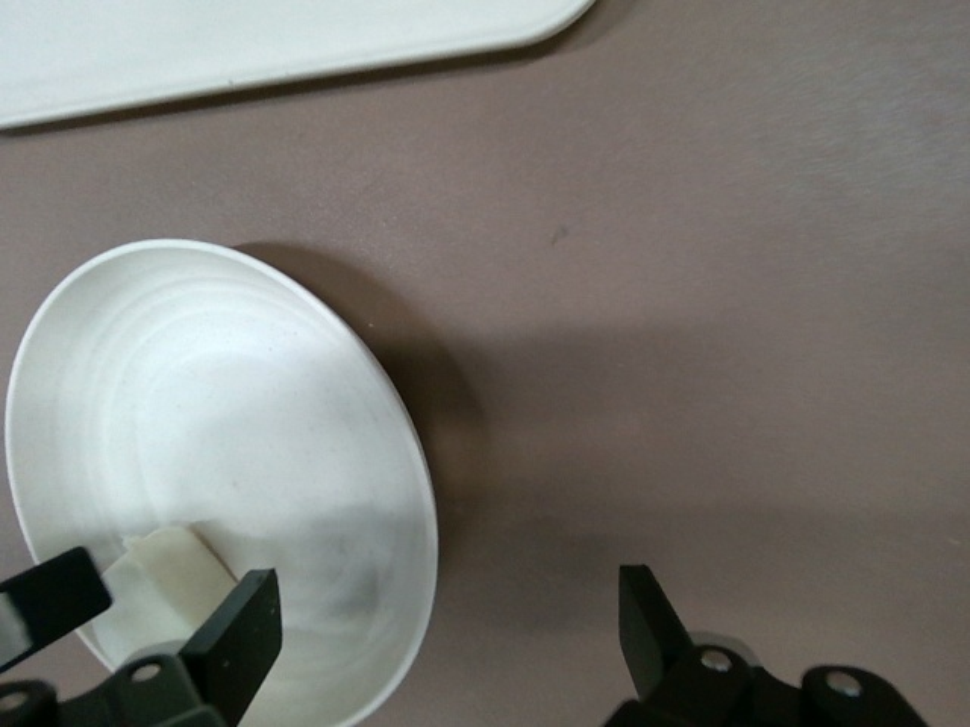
1. Is the plate at x=190, y=393 inside 3.3in of the manipulator's finger tips?
No.
